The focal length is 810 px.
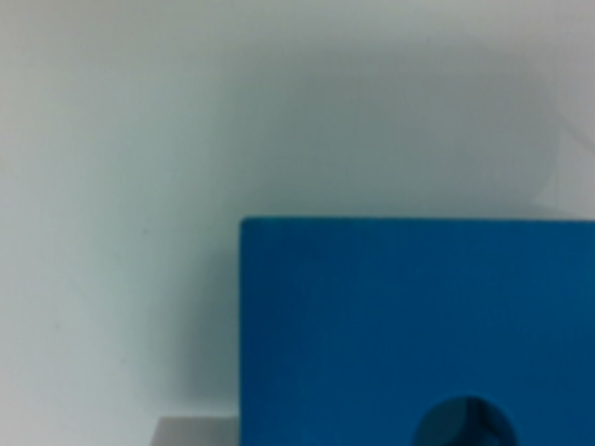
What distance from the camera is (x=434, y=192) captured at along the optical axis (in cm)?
16.0

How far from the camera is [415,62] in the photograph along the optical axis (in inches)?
6.25

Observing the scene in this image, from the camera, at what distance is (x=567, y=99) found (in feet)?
0.531

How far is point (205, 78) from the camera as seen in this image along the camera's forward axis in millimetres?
155

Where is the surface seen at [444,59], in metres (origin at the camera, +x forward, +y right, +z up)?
(0.159, 0.028, 0.031)

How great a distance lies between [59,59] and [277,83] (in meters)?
0.042

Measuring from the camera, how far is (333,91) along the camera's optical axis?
0.158 metres

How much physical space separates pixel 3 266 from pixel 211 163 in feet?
0.145

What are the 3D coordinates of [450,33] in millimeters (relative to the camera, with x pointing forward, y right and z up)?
(159, 29, 36)

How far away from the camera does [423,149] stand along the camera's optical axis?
0.159 metres

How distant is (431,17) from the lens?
6.24 inches

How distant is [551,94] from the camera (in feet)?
0.530

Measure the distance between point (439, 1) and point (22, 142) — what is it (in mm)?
84

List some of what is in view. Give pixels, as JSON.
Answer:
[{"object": "blue block", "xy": [381, 351]}]

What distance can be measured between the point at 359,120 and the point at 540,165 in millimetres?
36
